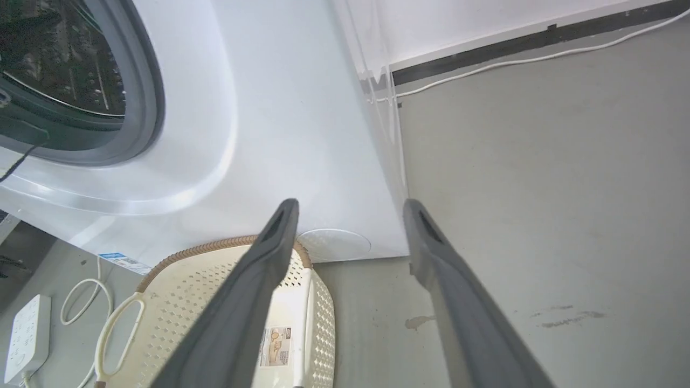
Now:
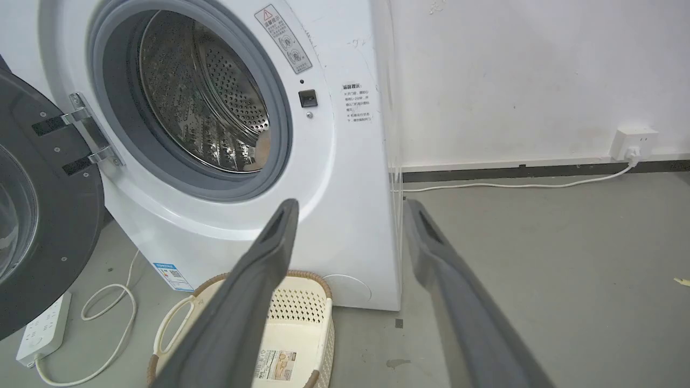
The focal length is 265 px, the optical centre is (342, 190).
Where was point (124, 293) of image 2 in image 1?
[98, 287]
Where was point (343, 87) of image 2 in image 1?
out of view
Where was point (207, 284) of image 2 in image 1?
[153, 274]
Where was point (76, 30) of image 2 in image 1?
out of view
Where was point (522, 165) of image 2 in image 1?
[551, 26]
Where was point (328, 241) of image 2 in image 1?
[284, 189]
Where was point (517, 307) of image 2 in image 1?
[572, 220]
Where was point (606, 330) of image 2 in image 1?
out of view
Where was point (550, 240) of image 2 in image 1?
[604, 121]
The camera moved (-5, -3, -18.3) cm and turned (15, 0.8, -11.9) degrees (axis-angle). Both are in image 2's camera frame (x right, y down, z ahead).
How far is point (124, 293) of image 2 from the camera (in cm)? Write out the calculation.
Match in image 1: (98, 287)
Lens distortion: too large to triangulate
Depth: about 77.5 cm
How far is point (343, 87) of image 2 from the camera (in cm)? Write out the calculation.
Match in image 1: out of view, so can't triangulate
Depth: about 31.4 cm
